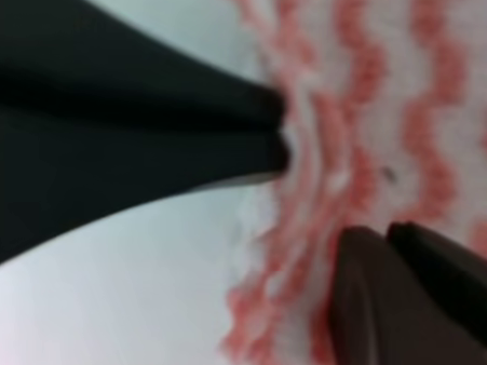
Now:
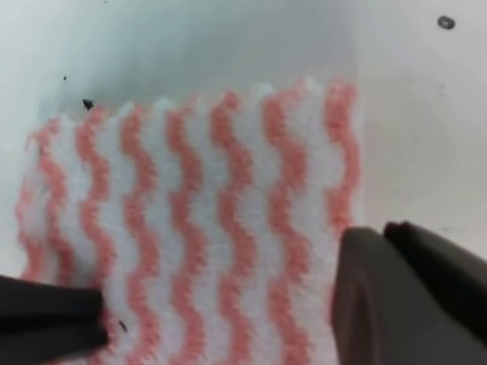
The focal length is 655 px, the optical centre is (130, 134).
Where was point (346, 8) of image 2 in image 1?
out of view
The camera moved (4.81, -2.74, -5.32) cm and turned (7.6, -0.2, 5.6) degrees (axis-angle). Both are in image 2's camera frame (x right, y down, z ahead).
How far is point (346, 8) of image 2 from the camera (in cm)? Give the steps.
Match in image 1: out of view, so can't triangulate
Estimated depth ≈ 15.2 cm
